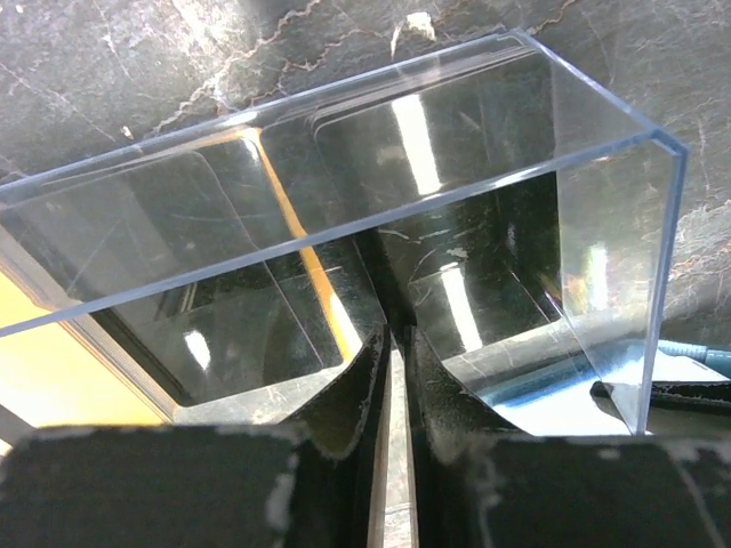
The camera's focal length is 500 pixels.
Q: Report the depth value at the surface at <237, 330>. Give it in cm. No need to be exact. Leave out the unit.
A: 17
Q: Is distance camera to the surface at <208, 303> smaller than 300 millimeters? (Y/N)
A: Y.
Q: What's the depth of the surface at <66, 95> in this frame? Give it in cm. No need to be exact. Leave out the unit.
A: 12
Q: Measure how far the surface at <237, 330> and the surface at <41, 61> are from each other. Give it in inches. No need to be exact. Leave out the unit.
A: 3
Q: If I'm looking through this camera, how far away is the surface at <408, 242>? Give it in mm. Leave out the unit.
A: 150
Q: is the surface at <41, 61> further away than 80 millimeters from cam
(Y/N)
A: Y.
